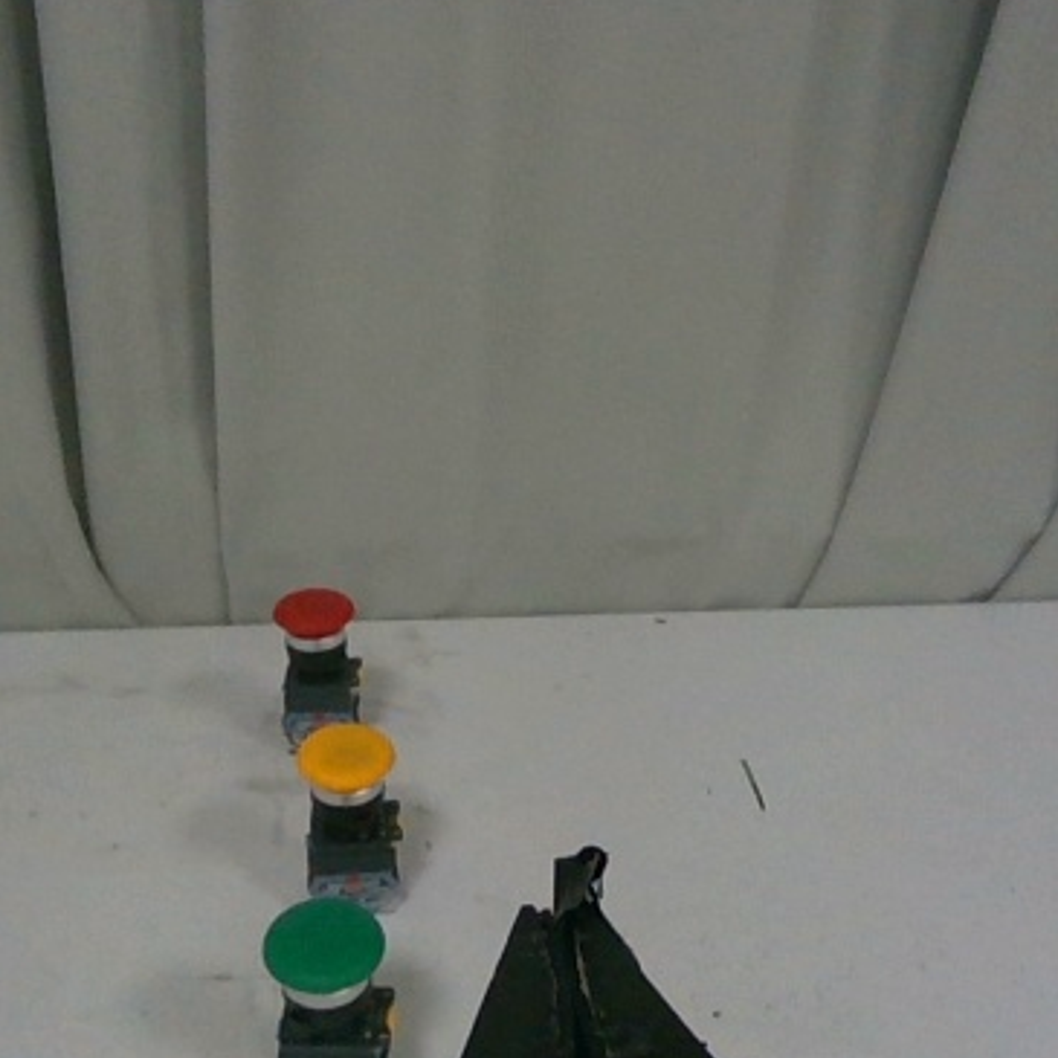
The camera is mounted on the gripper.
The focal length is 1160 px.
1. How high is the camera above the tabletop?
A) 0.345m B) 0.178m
A
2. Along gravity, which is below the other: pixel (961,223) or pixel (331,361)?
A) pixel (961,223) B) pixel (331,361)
B
